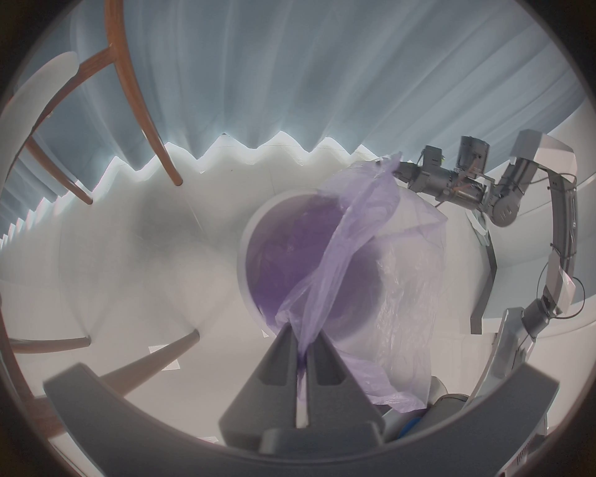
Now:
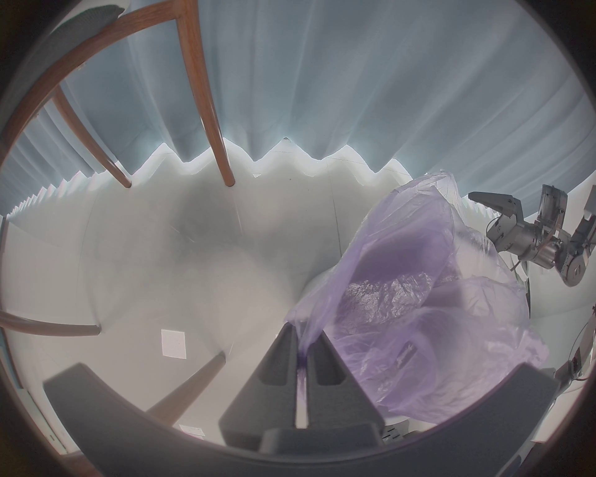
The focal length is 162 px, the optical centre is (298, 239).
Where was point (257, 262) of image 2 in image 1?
[212, 246]
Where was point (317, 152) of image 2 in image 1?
[251, 142]
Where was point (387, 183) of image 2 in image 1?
[325, 161]
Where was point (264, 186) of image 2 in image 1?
[208, 180]
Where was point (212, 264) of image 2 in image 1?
[174, 256]
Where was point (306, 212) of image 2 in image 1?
[248, 197]
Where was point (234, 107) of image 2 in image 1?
[173, 115]
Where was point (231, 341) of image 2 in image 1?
[202, 318]
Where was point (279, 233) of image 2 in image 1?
[227, 218]
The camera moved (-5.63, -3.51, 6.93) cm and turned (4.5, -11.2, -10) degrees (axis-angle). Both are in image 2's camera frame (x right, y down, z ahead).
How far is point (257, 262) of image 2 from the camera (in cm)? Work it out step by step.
Match in image 1: (212, 246)
Lens distortion: too large to triangulate
Depth by eye ~ 36.9 cm
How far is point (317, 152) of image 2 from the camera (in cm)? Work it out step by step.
Match in image 1: (251, 142)
Lens distortion: too large to triangulate
Depth by eye ~ 43.3 cm
